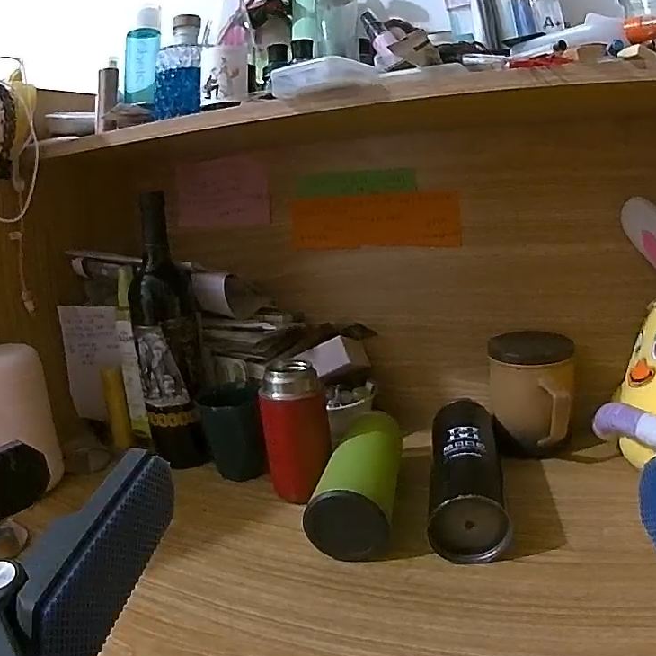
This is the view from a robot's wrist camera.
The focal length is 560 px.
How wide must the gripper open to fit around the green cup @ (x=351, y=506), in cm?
Close to 6.0 centimetres.

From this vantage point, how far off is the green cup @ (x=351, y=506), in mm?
Roughly 389 millimetres.

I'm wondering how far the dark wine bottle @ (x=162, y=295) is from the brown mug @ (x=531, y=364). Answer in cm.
Around 37.4 centimetres.

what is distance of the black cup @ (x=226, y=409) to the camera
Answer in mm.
It's 500 millimetres away.

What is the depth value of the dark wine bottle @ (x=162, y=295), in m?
Close to 0.527 metres.

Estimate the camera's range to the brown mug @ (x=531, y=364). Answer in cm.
Looks like 52.3 centimetres.

